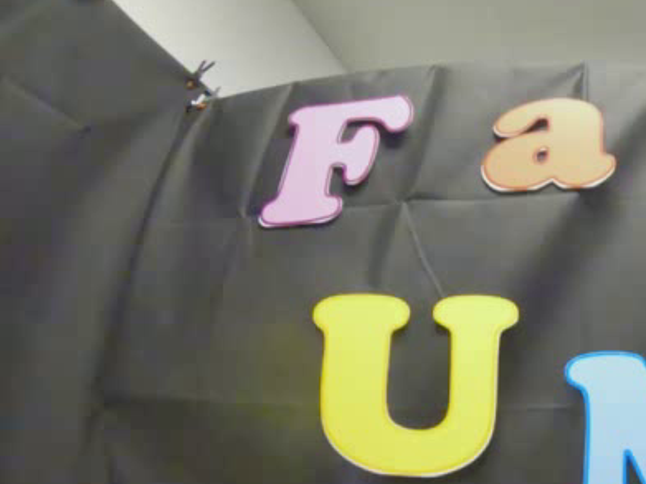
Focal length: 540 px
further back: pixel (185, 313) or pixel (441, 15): pixel (441, 15)
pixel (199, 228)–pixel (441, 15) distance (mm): 2010
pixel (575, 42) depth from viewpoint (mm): 2318
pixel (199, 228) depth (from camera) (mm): 1151
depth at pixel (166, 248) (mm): 1160
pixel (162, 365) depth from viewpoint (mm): 1005
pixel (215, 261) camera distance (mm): 1081
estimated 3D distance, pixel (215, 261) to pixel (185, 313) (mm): 125
